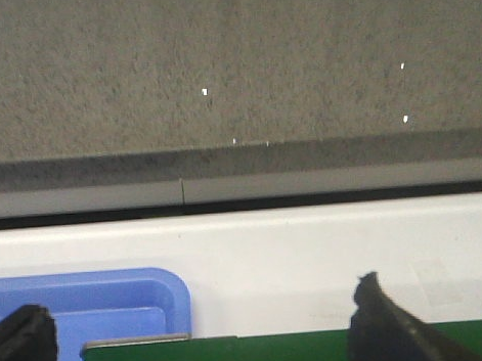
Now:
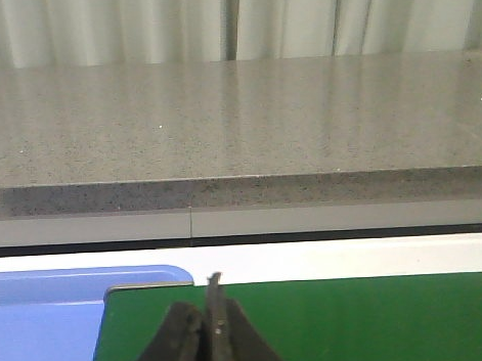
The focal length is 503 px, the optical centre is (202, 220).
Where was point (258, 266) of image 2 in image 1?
[264, 247]
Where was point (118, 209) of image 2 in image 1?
[90, 182]
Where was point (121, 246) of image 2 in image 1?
[98, 217]
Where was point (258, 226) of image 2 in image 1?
[264, 192]
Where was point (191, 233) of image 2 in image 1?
[183, 202]
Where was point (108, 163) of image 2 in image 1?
[72, 115]
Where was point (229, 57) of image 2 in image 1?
out of view
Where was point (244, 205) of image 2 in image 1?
[247, 172]
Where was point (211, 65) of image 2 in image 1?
out of view
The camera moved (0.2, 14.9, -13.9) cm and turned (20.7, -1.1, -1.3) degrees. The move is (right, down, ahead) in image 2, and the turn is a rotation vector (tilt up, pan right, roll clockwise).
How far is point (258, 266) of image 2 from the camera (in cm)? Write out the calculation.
Match in image 1: (264, 247)
Lens distortion: small
Without the rotation = (264, 247) rotated by (-20.7, 1.1, 1.3) degrees = (277, 444)
Parallax in y = 444 - 266 = 178 px
Pixels from centre = 444 - 220 = 224 px
Depth = (focal length * move down - pixels from centre * move ahead) / parallax = (503 * 14.9 - 224 * (-13.9)) / 178 = (7494.7 - (-3113.6)) / 178 = 10608.3 / 178 = 59.6 cm
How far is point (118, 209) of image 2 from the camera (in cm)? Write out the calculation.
Match in image 1: (90, 182)
Lens distortion: small
Without the rotation = (90, 182) rotated by (-20.7, 1.1, 1.3) degrees = (95, 365)
Parallax in y = 365 - 209 = 156 px
Pixels from centre = 365 - 220 = 145 px
Depth = (focal length * move down - pixels from centre * move ahead) / parallax = (503 * 14.9 - 145 * (-13.9)) / 156 = (7494.7 - (-2015.5)) / 156 = 9510.2 / 156 = 61.0 cm
